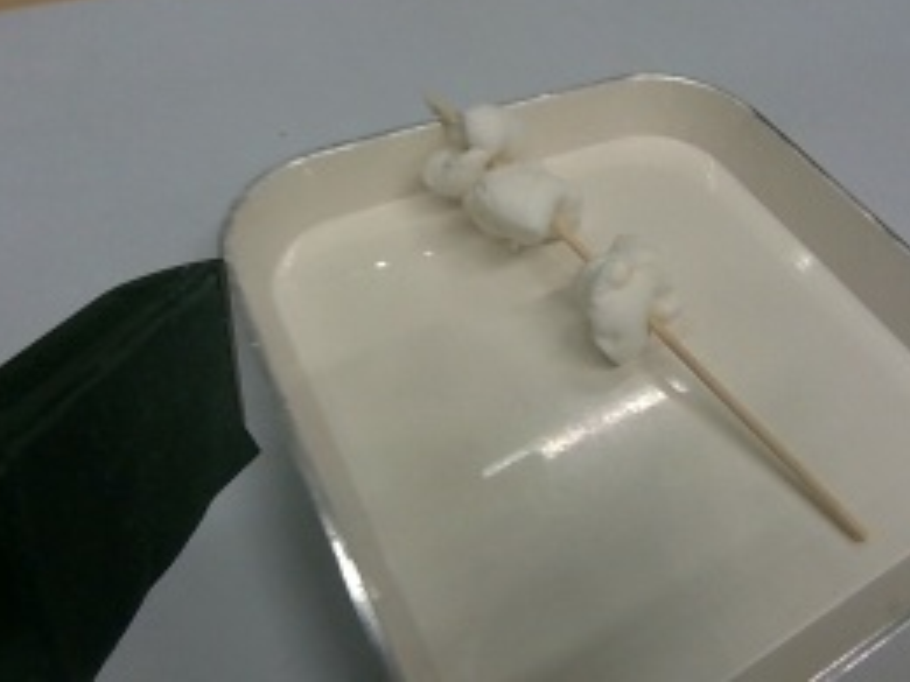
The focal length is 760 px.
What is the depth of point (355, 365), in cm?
17.0
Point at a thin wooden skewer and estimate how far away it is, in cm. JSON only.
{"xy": [813, 491], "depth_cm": 16.0}
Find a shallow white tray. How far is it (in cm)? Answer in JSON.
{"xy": [579, 536], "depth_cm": 15.0}
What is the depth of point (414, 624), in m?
0.135
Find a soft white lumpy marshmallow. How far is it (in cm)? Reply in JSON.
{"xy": [519, 201], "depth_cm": 19.2}
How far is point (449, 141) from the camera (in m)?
0.205
